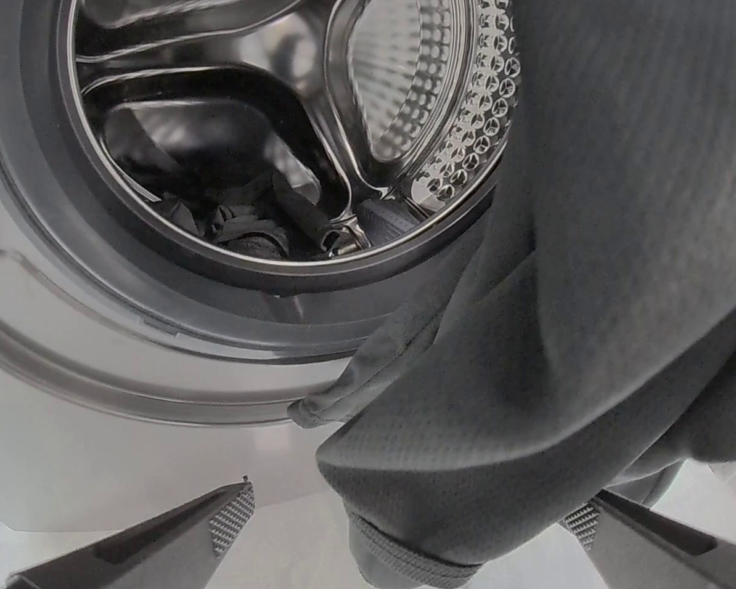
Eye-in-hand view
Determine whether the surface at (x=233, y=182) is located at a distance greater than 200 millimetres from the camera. yes
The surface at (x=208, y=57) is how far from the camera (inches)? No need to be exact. 11 inches
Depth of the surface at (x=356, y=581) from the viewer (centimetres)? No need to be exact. 31 centimetres
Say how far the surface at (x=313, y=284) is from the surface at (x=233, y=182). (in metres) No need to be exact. 0.25 metres
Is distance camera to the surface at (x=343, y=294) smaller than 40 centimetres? yes
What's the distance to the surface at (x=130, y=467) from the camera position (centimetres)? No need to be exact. 20 centimetres
